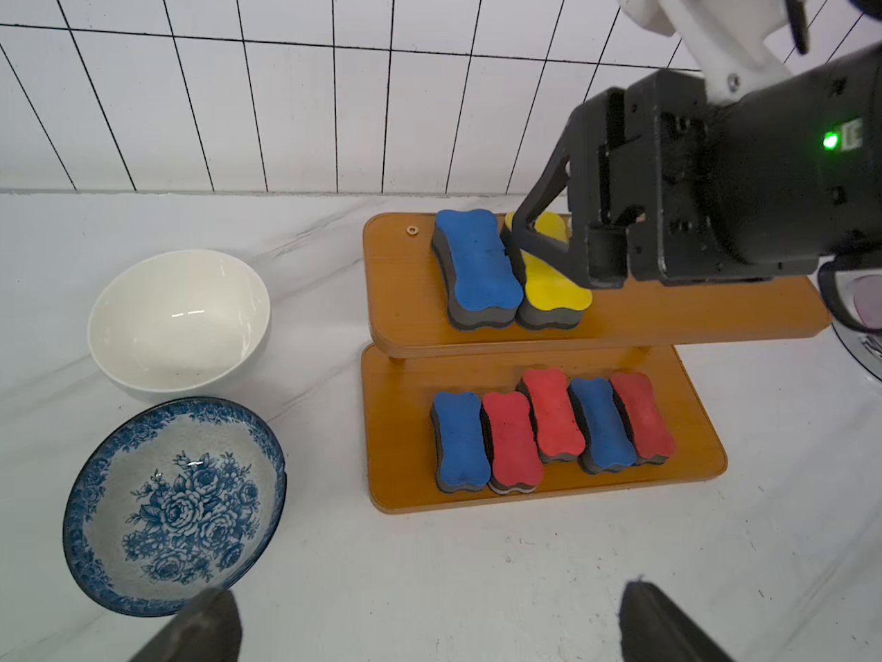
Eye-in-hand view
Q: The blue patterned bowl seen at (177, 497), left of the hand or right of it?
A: left
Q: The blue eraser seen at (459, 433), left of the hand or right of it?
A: right
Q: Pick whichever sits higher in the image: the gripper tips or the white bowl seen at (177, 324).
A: The white bowl seen at (177, 324).
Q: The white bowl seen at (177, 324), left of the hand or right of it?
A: left
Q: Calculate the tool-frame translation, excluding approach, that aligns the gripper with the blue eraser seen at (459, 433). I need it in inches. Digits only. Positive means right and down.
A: [1.3, 4.9]
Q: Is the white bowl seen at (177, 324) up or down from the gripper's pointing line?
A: down
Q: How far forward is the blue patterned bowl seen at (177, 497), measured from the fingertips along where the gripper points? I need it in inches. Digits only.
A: 6.7
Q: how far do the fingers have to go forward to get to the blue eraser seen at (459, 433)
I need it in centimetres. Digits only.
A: 21.3
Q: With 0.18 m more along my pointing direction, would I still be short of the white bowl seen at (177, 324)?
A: Yes.
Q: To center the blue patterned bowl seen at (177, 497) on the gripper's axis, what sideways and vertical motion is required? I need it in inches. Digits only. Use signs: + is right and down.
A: [-6.2, 5.5]
